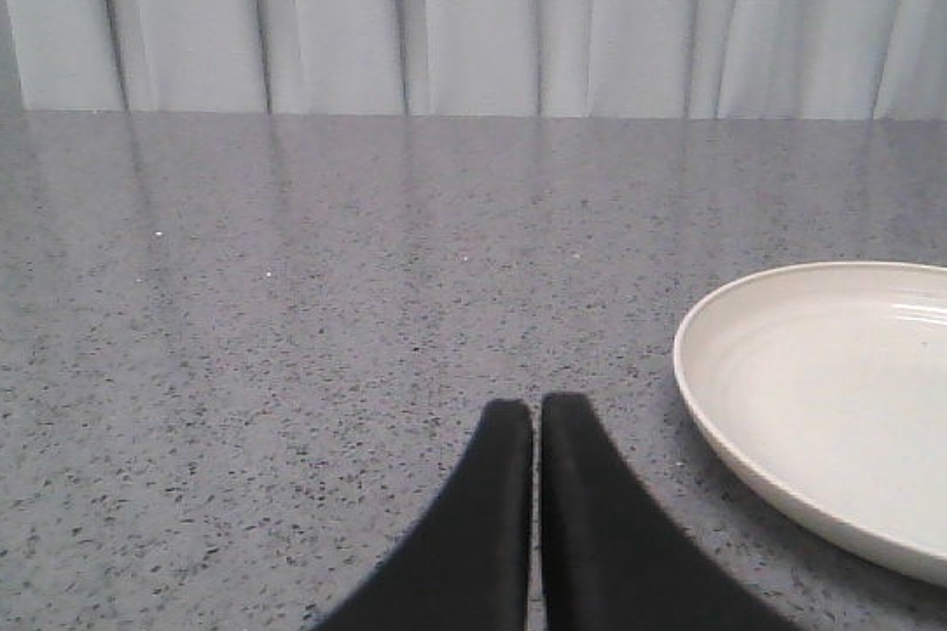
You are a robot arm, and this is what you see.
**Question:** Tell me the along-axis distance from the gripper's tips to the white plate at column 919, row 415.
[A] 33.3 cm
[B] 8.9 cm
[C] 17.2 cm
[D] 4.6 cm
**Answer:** [C] 17.2 cm

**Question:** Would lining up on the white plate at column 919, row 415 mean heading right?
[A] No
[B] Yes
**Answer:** [B] Yes

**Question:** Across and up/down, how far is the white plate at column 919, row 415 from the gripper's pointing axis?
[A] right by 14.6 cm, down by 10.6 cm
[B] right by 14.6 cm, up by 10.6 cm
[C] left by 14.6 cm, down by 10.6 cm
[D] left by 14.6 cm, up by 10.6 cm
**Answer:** [A] right by 14.6 cm, down by 10.6 cm

